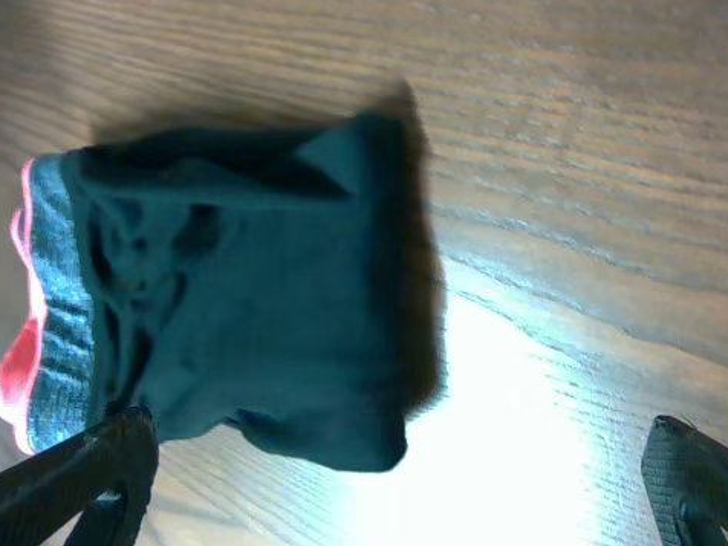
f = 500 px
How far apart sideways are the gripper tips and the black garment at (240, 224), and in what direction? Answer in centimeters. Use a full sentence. Measured left/right from the fingertips, the black garment at (240, 224) sits 8.1 centimetres left.
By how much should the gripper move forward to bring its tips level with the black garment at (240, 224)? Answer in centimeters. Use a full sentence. The remaining forward travel before the fingers are even with the black garment at (240, 224) is 16.2 centimetres.
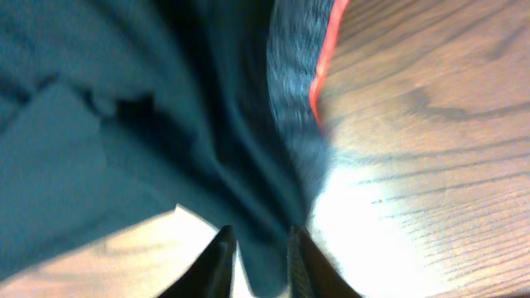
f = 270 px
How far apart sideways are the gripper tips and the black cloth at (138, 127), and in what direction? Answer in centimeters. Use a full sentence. Measured left/right from the fingertips, the black cloth at (138, 127) sits 9.9 centimetres left.
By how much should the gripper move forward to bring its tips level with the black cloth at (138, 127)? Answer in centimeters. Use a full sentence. The remaining forward travel before the fingers are even with the black cloth at (138, 127) is 12.7 centimetres.
